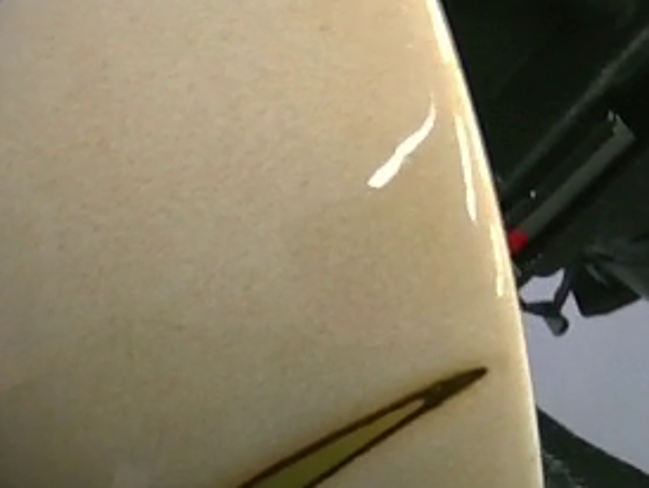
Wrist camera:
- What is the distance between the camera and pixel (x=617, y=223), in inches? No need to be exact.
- around 8 in
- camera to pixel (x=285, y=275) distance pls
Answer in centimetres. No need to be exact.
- around 8 cm
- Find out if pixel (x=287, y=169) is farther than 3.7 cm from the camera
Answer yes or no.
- yes
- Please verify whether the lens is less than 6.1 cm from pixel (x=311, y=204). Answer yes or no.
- no
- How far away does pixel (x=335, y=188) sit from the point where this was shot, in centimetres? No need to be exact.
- around 8 cm
